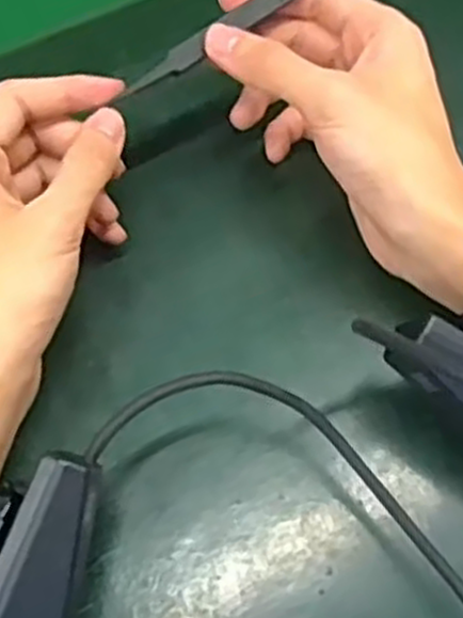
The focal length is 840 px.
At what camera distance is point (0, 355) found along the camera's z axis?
1.001 ft

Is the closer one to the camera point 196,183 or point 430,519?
point 430,519

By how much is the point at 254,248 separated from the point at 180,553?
0.14 meters

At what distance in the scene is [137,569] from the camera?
0.33 metres

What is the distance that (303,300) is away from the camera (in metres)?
0.38

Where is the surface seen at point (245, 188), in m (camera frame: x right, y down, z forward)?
(0.007, -0.057, 0.396)

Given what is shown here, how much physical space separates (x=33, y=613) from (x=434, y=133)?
0.23 meters

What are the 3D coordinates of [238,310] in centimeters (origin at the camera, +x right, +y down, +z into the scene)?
(0.3, 0.1, 37.4)

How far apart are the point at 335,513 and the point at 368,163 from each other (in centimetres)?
14.0

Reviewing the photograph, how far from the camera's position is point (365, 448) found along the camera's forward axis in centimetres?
35.1

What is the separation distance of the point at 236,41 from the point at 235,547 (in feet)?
0.67

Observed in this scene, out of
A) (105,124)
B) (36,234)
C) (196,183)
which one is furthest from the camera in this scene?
(196,183)

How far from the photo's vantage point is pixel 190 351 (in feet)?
1.21

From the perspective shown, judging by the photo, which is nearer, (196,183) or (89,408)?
(89,408)

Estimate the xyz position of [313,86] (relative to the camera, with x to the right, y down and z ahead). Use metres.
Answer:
(0.032, -0.085, 0.324)

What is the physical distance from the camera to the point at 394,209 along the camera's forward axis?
32.6 cm

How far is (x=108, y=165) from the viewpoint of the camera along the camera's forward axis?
33.5 cm

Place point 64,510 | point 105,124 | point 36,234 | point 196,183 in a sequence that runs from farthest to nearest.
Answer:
point 196,183
point 105,124
point 36,234
point 64,510

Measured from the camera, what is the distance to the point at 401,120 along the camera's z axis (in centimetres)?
32.3

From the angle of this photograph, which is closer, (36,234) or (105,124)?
(36,234)

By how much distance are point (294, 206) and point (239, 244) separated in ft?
0.11

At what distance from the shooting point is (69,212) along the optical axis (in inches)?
12.51

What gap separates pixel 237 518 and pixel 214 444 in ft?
0.10
